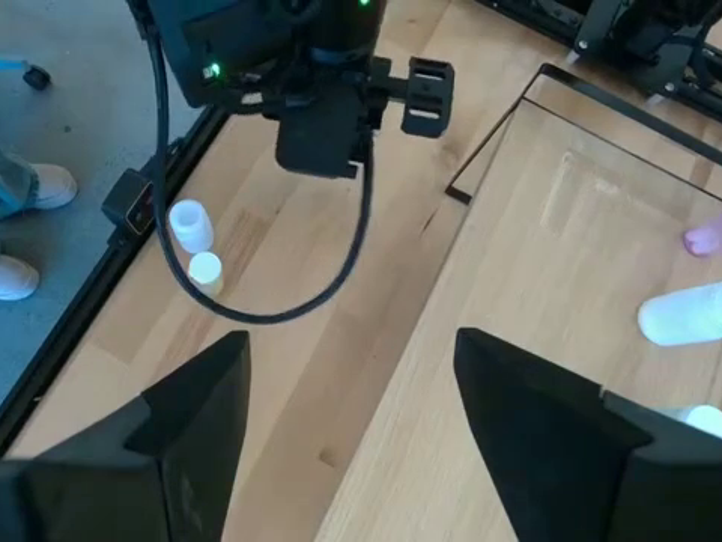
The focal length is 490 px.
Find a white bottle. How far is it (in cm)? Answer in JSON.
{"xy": [716, 310], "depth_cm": 27.8}
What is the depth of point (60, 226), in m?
1.291
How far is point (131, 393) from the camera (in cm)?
43.4
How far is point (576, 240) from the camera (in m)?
0.347
